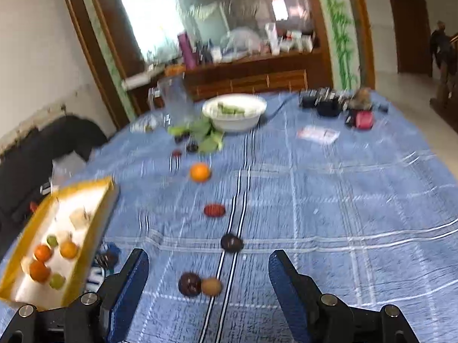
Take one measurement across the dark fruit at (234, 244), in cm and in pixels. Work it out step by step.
Real size: about 2.8 cm
Opposite edges: (222, 237), (241, 249)
Size in pixels = sqrt((241 - 222)^2 + (249 - 237)^2) = 22 px
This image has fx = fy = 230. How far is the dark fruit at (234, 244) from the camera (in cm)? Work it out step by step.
Depth = focal length * real size / size in pixels = 230 * 2.8 / 22 = 29.3 cm
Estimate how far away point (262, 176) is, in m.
0.37
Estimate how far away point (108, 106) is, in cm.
157.3
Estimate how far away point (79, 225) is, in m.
0.39
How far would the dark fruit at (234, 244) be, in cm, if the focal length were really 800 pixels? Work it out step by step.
Depth = focal length * real size / size in pixels = 800 * 2.8 / 22 = 101.8 cm
